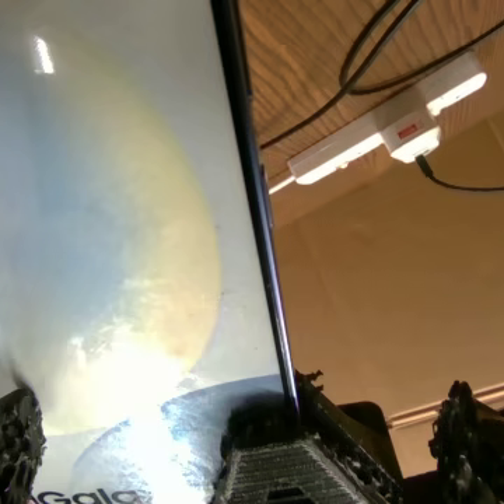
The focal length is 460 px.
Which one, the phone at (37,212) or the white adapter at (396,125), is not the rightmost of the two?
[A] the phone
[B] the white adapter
A

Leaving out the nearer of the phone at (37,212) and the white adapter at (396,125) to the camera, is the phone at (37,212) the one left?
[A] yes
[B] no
B

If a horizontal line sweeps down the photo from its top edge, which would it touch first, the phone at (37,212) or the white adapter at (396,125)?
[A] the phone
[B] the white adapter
B

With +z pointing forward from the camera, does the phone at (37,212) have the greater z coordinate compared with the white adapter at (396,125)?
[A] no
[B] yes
A

